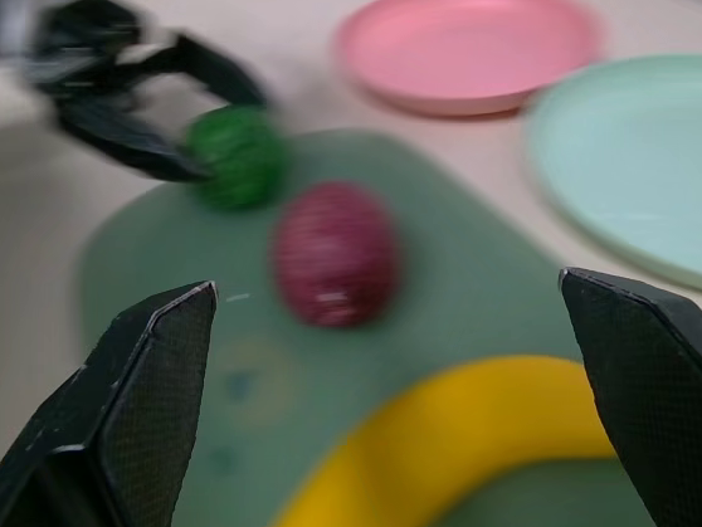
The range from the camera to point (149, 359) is 2.6 in.
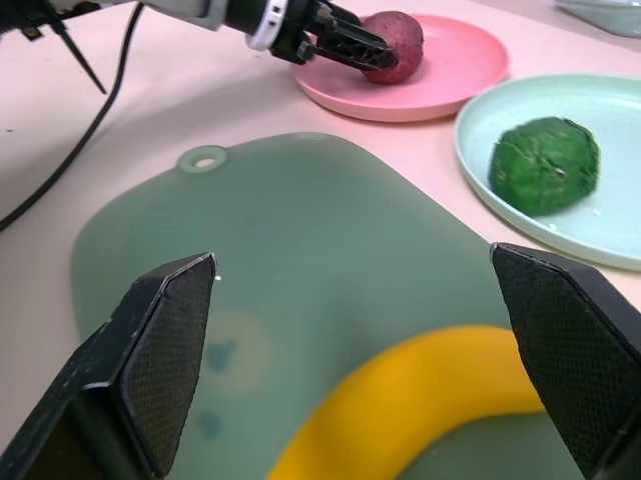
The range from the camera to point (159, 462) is 2.5 in.
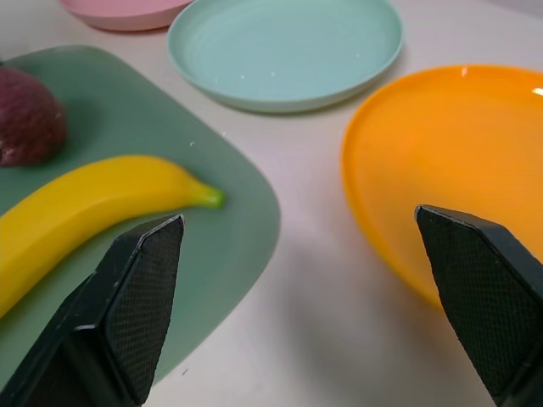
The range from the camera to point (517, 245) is 2.7 in.
